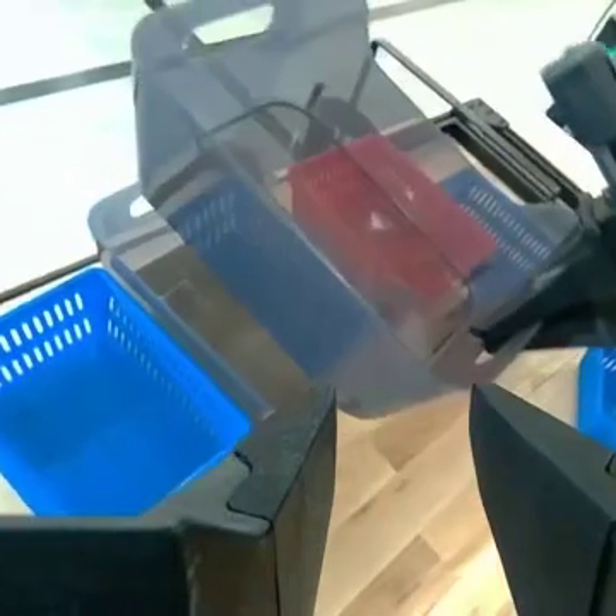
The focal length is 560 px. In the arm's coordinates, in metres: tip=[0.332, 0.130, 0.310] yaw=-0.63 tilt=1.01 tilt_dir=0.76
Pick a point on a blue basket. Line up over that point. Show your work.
Blue basket: at (88, 404)
Going straight down, the gripper lands: below the picture
Error right in the picture ~ -0.125 m
Error up in the picture ~ 0.123 m
Picture right, in the arm's axes = (cos(yaw), sin(yaw)) = (cos(-0.63), sin(-0.63)) = (0.808, -0.589)
Picture up, in the arm's axes = (-sin(yaw), cos(yaw)) = (0.589, 0.808)
Move = error right * picture right + error up * picture up = -0.125 * (0.808, -0.589) + 0.123 * (0.589, 0.808) = (-0.029, 0.173) m
Goal = tip + move = (0.332, 0.130) + (-0.029, 0.173) = (0.303, 0.303) m
Distance to move = sqrt((-0.029)**2 + 0.173**2) = 0.175 m
Already lined up (within 0.02 m)? 0.175 >= 0.02, so no
